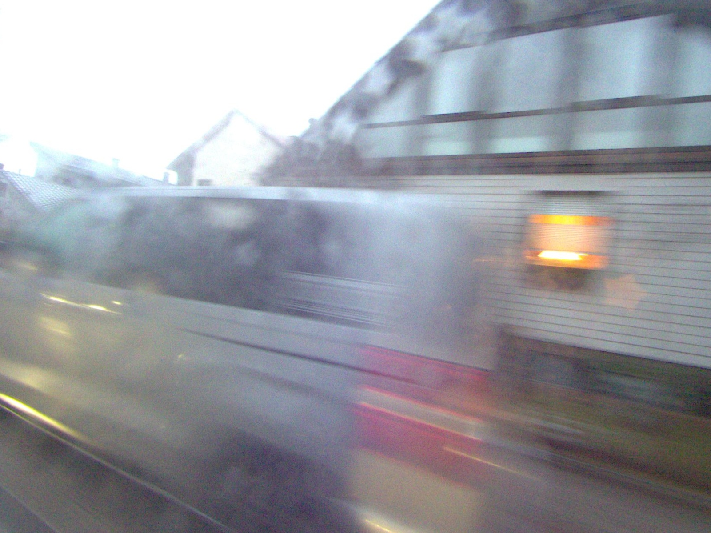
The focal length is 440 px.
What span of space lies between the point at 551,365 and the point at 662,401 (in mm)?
2240

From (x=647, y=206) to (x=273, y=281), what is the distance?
6.65 meters

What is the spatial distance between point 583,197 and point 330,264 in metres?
6.63

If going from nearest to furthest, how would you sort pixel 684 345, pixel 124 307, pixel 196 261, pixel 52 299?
pixel 196 261
pixel 124 307
pixel 52 299
pixel 684 345

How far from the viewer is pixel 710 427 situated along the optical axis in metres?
5.97

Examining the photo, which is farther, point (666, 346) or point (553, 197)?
point (553, 197)

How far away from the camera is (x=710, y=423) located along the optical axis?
6017 millimetres

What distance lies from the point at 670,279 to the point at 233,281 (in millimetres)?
6727

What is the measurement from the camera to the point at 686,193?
6.45 meters

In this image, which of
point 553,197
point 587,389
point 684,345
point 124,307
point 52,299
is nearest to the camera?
point 124,307

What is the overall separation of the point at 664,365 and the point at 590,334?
3.26 ft

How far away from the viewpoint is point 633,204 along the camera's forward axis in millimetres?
6726

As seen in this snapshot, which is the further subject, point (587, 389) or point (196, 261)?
point (587, 389)

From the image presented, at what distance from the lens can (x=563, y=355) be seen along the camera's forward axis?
23.0 ft

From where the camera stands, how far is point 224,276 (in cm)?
201

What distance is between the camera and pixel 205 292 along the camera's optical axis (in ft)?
6.72

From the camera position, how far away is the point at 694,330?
20.5 ft

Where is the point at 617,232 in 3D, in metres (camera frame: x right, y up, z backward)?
(3.99, 0.49, -6.82)

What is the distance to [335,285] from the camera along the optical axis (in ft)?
5.94

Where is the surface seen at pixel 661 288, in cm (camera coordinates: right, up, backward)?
(442, -31, -646)

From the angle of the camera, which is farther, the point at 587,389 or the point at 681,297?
the point at 587,389

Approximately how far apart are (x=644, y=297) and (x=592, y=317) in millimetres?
737

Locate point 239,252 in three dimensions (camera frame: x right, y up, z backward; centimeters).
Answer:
(-55, 6, -206)
